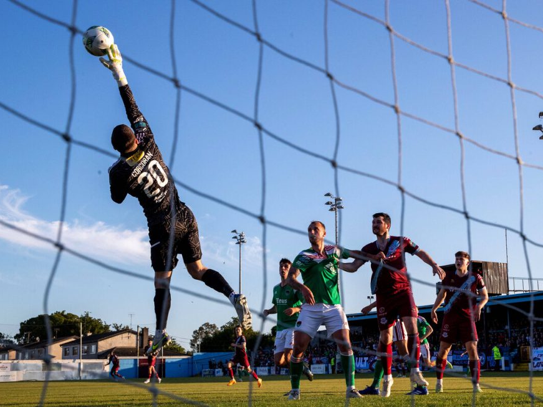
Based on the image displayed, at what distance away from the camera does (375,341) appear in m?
31.5

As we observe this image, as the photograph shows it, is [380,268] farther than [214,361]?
No

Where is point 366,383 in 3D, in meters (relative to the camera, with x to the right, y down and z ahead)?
(1.70, 3.21, 12.01)

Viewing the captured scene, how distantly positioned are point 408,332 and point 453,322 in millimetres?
1638

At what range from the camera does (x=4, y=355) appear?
53.1m

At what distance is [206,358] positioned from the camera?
52360mm

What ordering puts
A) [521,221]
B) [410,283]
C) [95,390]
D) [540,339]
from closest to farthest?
[521,221]
[410,283]
[95,390]
[540,339]

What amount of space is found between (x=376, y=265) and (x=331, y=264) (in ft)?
3.08

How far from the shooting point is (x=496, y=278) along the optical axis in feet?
119

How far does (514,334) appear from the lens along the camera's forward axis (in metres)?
30.6

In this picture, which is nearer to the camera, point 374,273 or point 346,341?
point 346,341

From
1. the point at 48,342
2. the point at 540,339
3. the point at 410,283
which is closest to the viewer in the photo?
the point at 48,342

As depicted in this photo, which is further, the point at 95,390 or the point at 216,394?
the point at 95,390

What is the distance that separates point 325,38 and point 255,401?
3944mm

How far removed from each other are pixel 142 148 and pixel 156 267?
99 centimetres

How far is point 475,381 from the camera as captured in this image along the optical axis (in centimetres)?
569

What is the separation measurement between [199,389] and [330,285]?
547cm

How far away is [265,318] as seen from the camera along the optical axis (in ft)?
14.9

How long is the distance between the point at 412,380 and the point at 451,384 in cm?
497

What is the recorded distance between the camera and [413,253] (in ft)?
24.2

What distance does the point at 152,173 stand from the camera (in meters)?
5.48

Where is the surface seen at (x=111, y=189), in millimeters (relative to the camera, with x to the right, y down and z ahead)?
(-1287, -110, 5446)

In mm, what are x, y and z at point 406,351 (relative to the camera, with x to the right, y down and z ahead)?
(1527, 1683, 7647)
